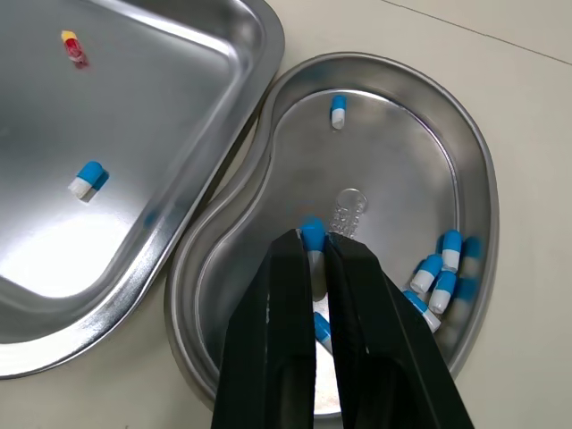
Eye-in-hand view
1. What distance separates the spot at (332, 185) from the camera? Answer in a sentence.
The distance from the camera to the spot at (332, 185) is 6.9 inches.
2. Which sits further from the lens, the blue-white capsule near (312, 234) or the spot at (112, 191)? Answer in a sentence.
Of the spot at (112, 191) and the blue-white capsule near (312, 234), the one sitting further away is the spot at (112, 191).
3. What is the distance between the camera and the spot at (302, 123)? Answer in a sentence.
The camera sees the spot at (302, 123) at a depth of 7.1 inches.
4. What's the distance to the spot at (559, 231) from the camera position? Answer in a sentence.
The estimated depth of the spot at (559, 231) from the camera is 6.8 inches.
